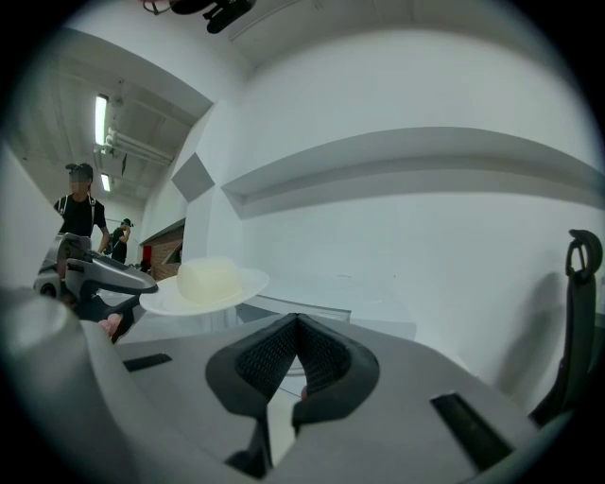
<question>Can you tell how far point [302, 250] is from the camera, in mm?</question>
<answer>574 millimeters.</answer>
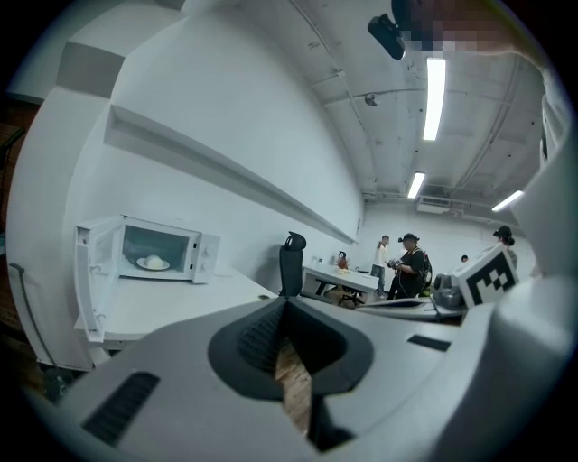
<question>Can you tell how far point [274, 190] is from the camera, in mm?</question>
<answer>1178 millimeters.</answer>
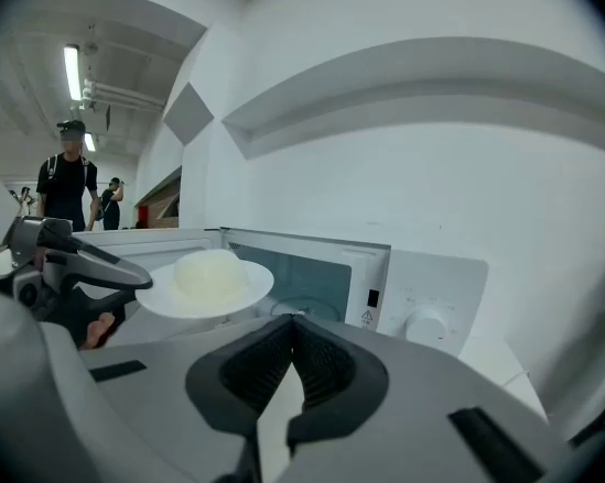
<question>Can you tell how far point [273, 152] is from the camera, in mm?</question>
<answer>613 millimeters.</answer>
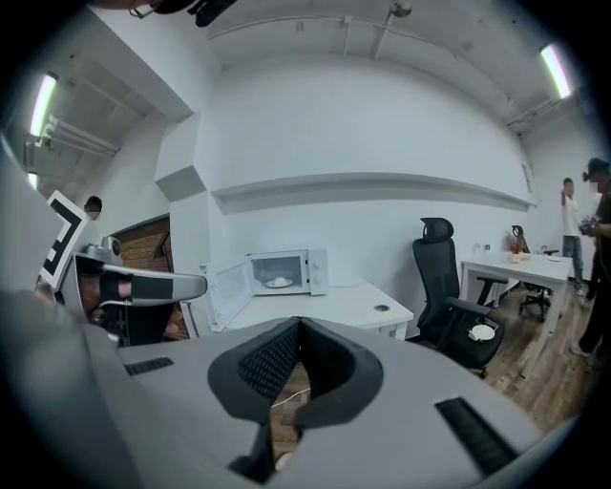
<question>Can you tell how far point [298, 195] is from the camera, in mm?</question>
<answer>1009 millimeters.</answer>
